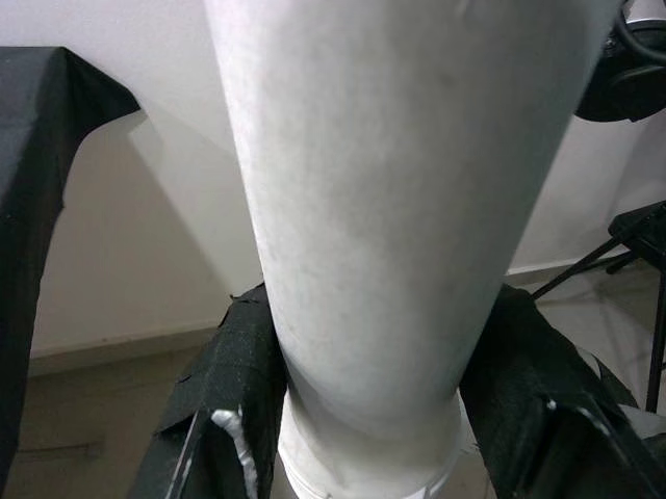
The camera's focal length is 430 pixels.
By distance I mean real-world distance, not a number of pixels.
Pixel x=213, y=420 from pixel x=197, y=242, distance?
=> The real-world distance between pixel x=213, y=420 and pixel x=197, y=242 is approximately 79.9 cm.
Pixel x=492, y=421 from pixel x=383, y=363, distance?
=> The real-world distance between pixel x=492, y=421 and pixel x=383, y=363 is approximately 2.4 cm.
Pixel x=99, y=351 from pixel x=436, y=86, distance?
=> The real-world distance between pixel x=99, y=351 and pixel x=436, y=86 is approximately 102.1 cm.
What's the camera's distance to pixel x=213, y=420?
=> The distance from the camera to pixel x=213, y=420 is 5.9 cm.
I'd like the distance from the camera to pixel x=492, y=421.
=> From the viewpoint of this photo, pixel x=492, y=421 is 7.0 cm away.
